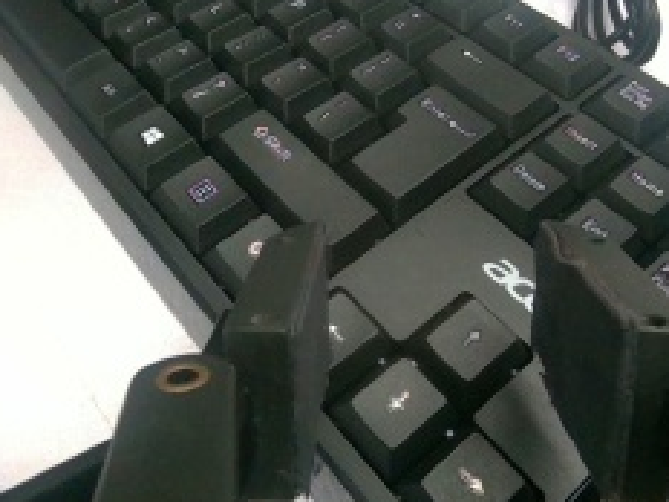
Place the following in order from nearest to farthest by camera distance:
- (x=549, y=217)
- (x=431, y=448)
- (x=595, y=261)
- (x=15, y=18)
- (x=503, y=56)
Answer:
(x=595, y=261) → (x=431, y=448) → (x=549, y=217) → (x=503, y=56) → (x=15, y=18)

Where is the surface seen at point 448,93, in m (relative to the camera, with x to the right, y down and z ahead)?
(0.029, -0.040, 0.158)

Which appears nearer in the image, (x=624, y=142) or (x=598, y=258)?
(x=598, y=258)

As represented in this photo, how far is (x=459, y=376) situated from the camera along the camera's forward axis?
11.7cm

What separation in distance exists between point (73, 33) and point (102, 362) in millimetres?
101

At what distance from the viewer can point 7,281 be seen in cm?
16.2

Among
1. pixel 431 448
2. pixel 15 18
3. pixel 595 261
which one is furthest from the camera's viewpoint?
pixel 15 18

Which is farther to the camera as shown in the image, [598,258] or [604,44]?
[604,44]

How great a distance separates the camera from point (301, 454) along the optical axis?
3.05 inches

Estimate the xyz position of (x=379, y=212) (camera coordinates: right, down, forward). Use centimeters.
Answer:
(1.1, -0.9, 14.5)

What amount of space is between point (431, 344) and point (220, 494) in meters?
0.072

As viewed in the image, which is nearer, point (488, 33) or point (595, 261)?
point (595, 261)

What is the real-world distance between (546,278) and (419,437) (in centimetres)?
4.0

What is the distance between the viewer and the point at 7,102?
201 millimetres

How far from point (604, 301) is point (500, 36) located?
0.117 metres

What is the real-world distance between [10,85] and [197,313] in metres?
0.116

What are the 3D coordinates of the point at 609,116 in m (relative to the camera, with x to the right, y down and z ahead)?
(0.069, -0.034, 0.152)

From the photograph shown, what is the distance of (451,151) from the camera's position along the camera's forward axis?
0.147 meters

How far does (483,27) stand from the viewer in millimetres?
173

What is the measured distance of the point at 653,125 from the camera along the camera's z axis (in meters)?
0.148

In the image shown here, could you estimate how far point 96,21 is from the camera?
0.192 m

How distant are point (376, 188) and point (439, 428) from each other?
5.6 centimetres

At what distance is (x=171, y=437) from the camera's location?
2.43 inches
